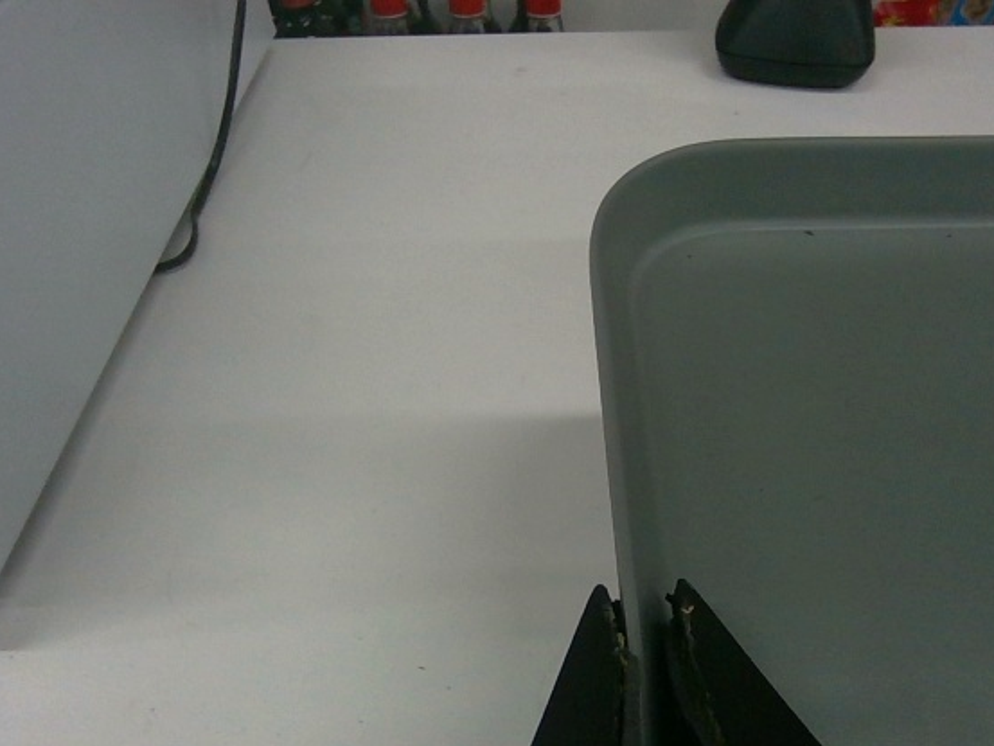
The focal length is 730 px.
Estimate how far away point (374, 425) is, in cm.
25.2
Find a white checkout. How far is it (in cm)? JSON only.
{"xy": [340, 358], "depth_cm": 27.6}
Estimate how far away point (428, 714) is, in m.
0.184
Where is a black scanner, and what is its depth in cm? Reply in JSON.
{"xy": [795, 38], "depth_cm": 42.3}
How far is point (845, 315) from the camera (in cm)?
14.3
